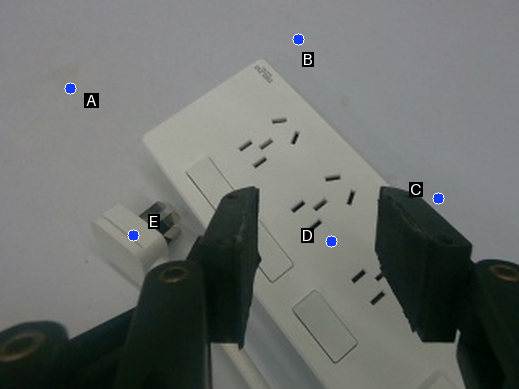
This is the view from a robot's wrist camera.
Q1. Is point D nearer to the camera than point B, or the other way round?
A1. Should be point D.

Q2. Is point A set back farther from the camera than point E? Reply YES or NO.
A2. YES.

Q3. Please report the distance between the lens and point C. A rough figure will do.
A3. Roughly 0.19 m from the viewpoint.

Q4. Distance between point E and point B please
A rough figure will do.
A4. It's about 0.17 m.

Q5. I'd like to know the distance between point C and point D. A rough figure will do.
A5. 0.08 m

